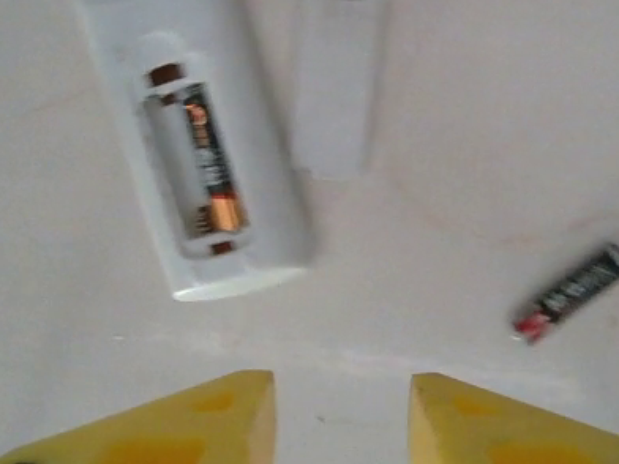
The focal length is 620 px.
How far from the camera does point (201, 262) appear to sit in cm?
19.7

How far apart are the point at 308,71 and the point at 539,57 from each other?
7.1 centimetres

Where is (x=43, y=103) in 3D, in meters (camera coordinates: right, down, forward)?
(-0.093, -0.045, 0.217)

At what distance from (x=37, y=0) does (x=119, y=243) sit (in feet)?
0.289

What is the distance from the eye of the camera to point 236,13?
0.189m

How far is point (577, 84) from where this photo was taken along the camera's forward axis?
0.182 metres

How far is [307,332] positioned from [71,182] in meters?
0.099

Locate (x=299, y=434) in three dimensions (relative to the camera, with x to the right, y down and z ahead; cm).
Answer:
(-0.3, 7.3, 23.2)

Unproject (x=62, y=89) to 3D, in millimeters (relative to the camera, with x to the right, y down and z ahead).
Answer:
(-85, -50, 214)

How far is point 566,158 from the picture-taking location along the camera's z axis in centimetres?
18.9

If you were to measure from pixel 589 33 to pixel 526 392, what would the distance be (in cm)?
11.9

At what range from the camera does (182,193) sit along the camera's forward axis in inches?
7.71

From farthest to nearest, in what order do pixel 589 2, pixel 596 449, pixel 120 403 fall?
pixel 120 403 > pixel 589 2 > pixel 596 449

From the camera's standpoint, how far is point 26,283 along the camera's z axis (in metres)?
0.238

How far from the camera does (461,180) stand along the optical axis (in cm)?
19.7

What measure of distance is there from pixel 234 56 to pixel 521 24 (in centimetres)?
8.8

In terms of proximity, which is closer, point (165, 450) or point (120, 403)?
point (165, 450)

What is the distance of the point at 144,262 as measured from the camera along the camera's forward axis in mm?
226

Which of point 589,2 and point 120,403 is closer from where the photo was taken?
point 589,2

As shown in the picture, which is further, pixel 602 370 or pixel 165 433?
pixel 602 370

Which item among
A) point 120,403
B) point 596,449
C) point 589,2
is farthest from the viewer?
point 120,403

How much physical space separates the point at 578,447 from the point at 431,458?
0.058 ft

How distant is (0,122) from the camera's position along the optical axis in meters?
0.222
